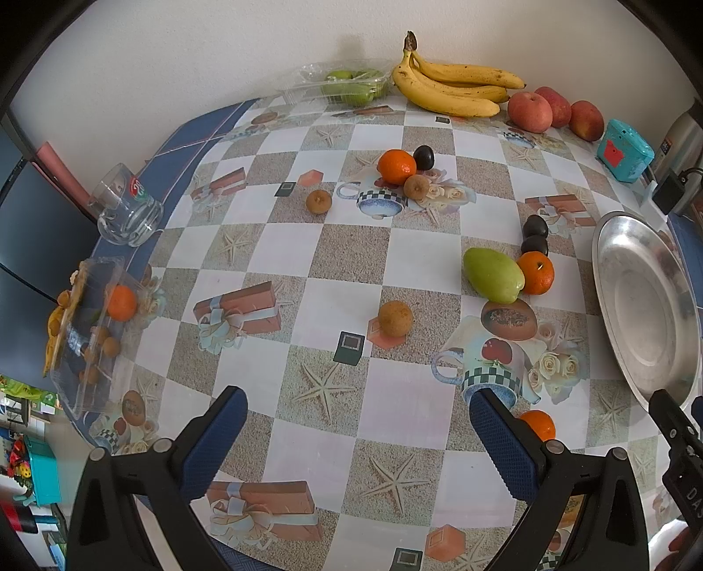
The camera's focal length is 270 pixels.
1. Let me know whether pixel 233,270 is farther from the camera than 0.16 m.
yes
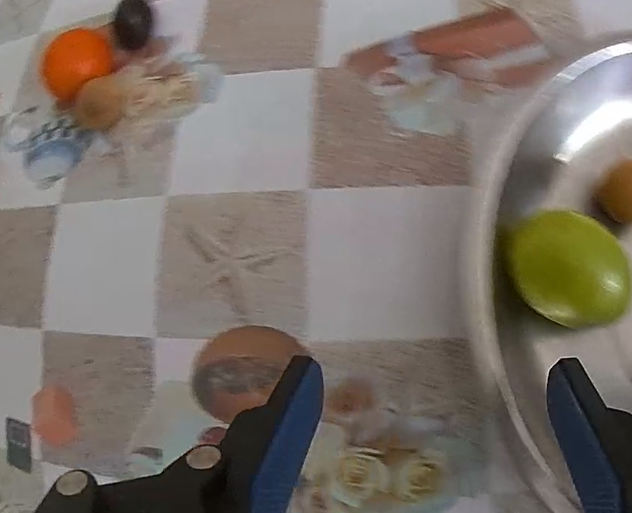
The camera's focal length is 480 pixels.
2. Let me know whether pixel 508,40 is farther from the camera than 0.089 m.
yes
